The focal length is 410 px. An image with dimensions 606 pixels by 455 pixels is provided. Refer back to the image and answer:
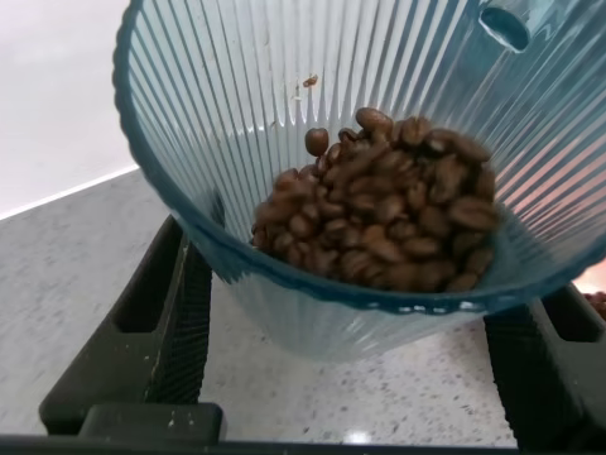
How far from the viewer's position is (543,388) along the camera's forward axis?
0.259 feet

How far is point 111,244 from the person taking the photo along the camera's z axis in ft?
1.139

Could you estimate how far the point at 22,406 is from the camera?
28.3 centimetres

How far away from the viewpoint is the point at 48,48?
27.9 cm

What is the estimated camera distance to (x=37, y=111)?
308 mm

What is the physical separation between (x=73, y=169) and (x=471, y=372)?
36.0 centimetres

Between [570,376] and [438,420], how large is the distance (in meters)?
0.216

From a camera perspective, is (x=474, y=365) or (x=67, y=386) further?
(x=474, y=365)

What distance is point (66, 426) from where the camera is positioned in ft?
0.211

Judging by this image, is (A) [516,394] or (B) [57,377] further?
(B) [57,377]

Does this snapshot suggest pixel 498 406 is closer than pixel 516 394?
No

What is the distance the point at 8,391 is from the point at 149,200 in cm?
17.7

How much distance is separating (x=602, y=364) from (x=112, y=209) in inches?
14.65

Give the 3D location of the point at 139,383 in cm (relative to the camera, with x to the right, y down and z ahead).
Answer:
(-2.7, 2.6, 6.8)

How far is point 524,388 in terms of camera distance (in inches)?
3.40

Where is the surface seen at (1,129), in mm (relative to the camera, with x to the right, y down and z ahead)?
(-228, -74, 307)

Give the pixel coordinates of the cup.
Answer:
(288, 100)

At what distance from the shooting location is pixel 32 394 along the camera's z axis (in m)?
0.286
